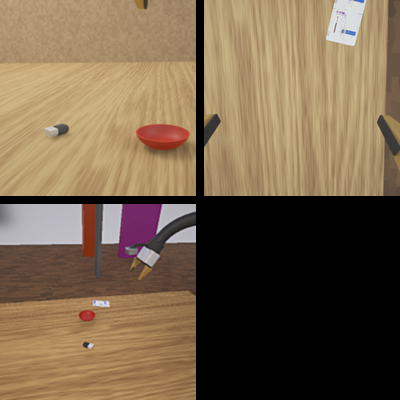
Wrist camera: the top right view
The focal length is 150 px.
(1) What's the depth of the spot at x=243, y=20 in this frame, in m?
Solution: 0.278 meters from the camera.
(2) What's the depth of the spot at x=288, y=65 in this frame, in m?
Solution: 0.280 meters from the camera.
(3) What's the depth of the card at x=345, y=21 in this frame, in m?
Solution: 0.261 meters from the camera.
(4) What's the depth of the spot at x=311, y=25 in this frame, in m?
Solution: 0.268 meters from the camera.
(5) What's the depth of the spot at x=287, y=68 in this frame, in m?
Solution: 0.281 meters from the camera.
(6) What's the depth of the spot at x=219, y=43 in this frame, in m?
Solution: 0.287 meters from the camera.
